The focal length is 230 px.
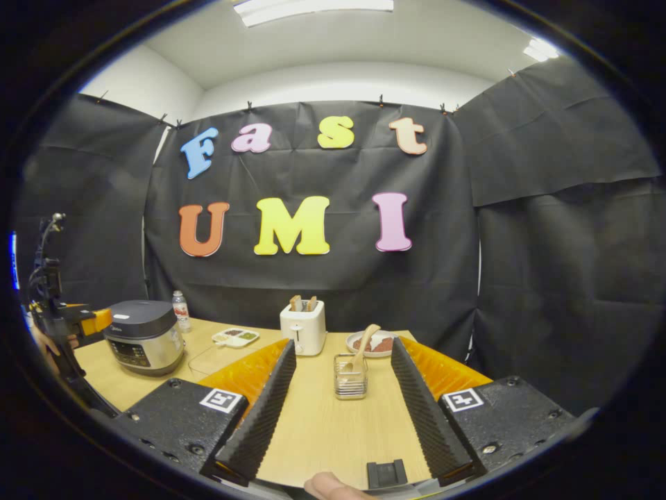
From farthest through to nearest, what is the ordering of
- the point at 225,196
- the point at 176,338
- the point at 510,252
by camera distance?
the point at 225,196 > the point at 510,252 > the point at 176,338

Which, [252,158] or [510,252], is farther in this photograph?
[252,158]

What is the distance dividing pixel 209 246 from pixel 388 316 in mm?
938

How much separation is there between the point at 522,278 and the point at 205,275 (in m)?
1.441

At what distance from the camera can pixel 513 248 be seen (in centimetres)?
73.5

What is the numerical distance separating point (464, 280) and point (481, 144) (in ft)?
2.710

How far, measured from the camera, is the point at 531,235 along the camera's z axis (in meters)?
0.629

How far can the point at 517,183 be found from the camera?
675 mm

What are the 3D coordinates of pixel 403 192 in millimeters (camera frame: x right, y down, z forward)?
(335, -316, 998)

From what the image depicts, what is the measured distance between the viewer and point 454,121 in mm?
1029

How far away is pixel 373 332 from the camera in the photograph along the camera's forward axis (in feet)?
1.825

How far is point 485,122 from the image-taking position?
0.798 metres

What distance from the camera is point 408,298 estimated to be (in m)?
0.966

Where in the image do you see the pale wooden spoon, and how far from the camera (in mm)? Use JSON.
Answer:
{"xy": [363, 343], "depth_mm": 533}

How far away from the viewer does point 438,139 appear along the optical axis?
3.263 ft

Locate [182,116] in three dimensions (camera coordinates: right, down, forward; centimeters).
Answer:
(-95.3, -95.4, 90.3)

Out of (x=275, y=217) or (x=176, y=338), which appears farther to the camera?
(x=275, y=217)

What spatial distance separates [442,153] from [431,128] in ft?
0.742
